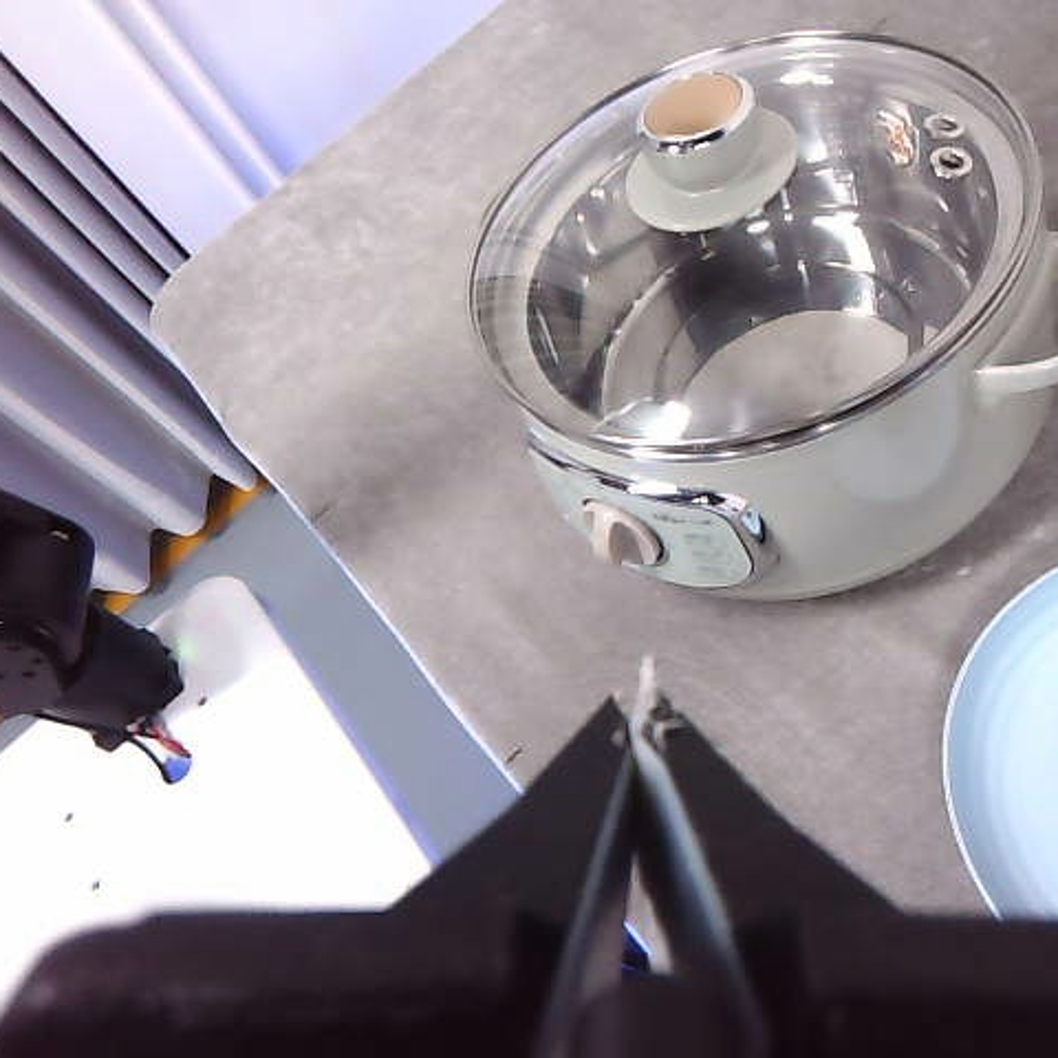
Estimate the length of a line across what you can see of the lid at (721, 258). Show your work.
Actual span ≈ 23.5 cm
Edge pixels: (495, 365), (1019, 119)
Span in pixels = √((1019 - 495)² + (365 - 119)²) = 579 px
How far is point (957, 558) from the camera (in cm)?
45.5
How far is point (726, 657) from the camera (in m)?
0.468
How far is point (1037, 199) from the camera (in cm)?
37.3
